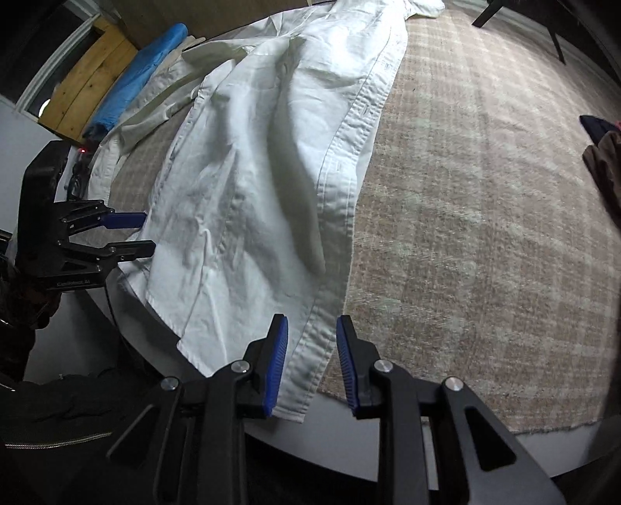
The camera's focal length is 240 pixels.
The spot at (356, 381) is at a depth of 2.9in.
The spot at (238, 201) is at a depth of 6.5in.
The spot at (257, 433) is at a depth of 5.9in.
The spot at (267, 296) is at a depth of 6.0in.
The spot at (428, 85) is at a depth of 6.2in.
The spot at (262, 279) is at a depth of 6.1in.
